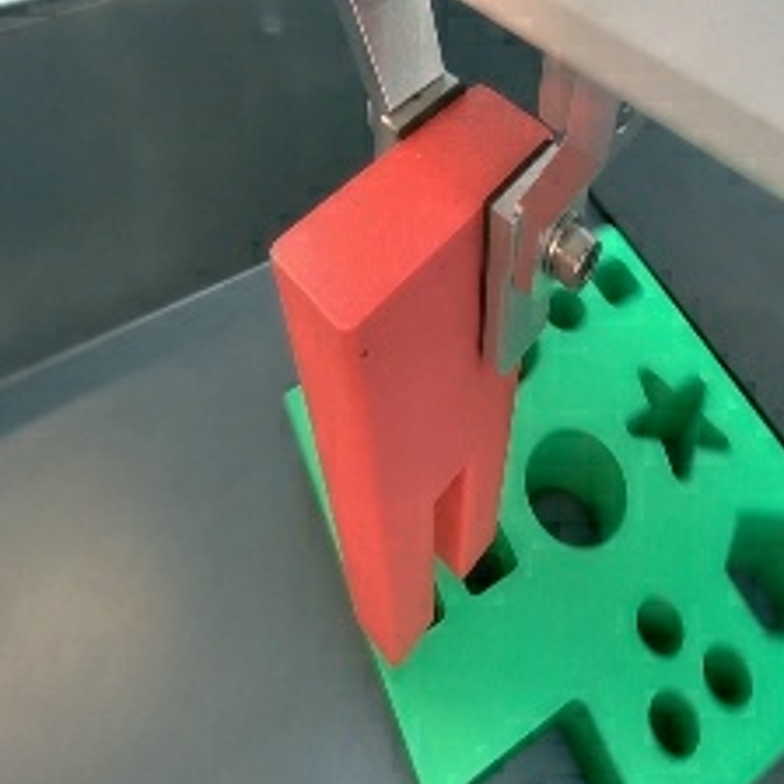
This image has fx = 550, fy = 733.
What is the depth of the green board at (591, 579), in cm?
26.9
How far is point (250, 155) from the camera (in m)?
0.378
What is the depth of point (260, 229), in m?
0.407
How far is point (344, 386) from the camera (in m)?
0.115
